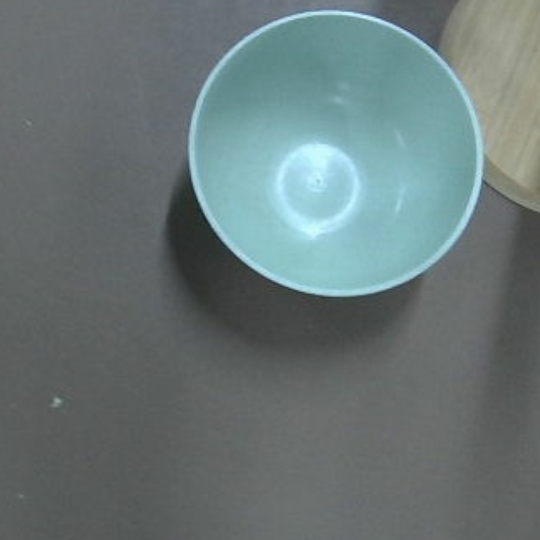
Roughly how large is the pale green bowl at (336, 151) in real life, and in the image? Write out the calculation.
Real size ≈ 13.3 cm
Opposite edges: (190, 154), (482, 154)
Size in the image = 482 − 190 = 292 px
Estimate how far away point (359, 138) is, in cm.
39.8
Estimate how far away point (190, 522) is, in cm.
38.4
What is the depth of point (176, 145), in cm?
40.9
